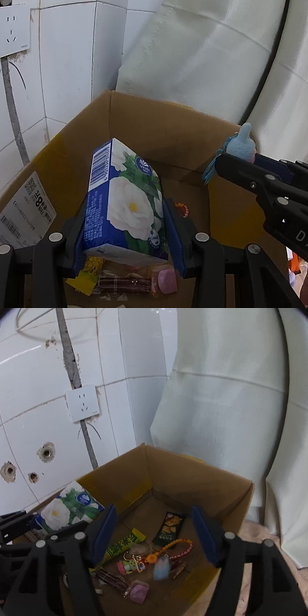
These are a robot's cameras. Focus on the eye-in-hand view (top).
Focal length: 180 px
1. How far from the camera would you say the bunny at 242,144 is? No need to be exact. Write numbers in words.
Thirteen centimetres.
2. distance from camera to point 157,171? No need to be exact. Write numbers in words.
Thirty-seven centimetres.
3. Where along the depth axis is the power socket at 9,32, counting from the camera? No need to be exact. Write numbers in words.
Seventeen centimetres.
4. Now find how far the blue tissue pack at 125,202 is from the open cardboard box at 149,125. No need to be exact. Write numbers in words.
Twenty-three centimetres.
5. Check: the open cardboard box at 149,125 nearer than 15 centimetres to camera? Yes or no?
No.
